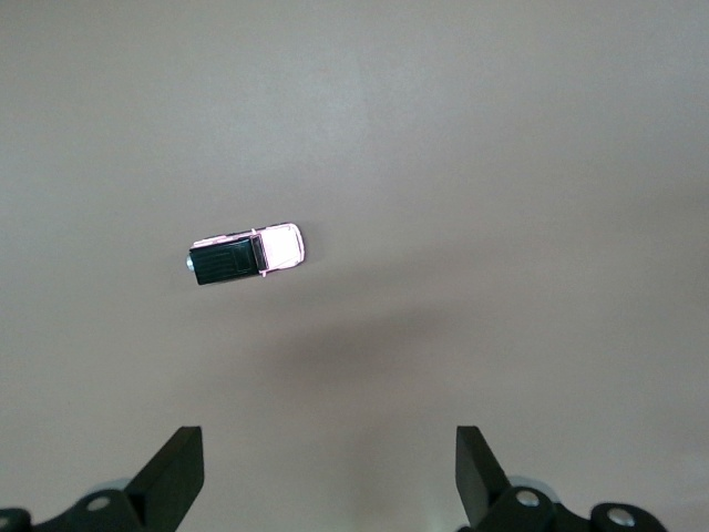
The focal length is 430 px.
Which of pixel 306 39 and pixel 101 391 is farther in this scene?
pixel 101 391

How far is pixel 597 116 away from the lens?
50.8 centimetres

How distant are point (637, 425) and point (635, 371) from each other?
0.081 meters

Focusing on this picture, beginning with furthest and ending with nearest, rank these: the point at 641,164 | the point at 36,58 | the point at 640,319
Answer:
the point at 640,319
the point at 641,164
the point at 36,58

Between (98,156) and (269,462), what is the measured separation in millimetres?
443

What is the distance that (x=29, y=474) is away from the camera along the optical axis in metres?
0.573

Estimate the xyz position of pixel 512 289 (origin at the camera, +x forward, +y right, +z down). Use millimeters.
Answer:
(547, 197, 24)

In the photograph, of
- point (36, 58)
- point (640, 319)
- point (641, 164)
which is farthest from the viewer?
point (640, 319)

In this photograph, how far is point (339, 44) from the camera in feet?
1.578

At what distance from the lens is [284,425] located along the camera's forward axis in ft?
1.879

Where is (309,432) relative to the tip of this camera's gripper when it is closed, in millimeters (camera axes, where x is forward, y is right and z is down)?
(412, -55, 156)

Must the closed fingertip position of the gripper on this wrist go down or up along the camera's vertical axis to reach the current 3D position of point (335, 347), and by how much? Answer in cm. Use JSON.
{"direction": "down", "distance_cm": 3.6}

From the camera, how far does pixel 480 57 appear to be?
48.9 cm

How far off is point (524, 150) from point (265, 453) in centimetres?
51.4

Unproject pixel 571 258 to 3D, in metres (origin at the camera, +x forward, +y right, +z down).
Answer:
(0.542, 0.270, -0.015)

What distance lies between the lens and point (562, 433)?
591mm

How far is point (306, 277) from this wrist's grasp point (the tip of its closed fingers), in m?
0.377

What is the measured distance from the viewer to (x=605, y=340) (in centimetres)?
56.6

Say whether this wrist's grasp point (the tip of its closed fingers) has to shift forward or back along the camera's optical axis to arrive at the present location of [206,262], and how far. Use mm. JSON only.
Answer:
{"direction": "forward", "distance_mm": 306}

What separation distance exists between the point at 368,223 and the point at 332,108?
0.458ft

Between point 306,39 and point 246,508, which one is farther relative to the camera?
point 246,508

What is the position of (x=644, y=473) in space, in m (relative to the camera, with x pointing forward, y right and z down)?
(0.610, 0.410, 0.291)

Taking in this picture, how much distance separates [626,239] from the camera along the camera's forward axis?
1.770ft

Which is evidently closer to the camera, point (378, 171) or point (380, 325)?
point (378, 171)

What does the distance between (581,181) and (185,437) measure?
53.1cm

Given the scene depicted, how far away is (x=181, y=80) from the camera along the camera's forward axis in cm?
48.2

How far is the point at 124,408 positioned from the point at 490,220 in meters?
0.529
